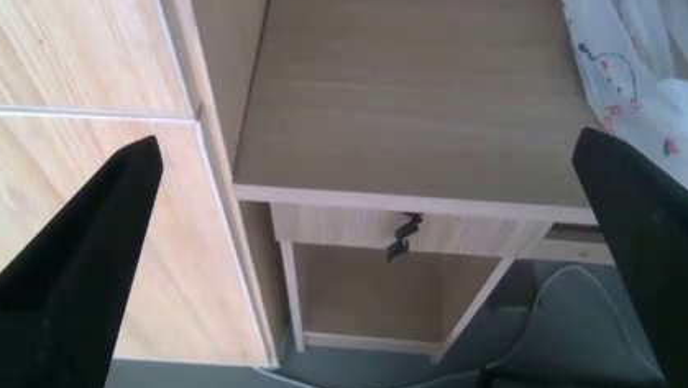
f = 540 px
3D distance between point (394, 55) and point (235, 252): 28.2cm
point (371, 157) z-depth: 53.6cm
point (437, 180) depth estimate: 52.7cm
point (230, 334) or point (593, 349) in front: point (230, 334)
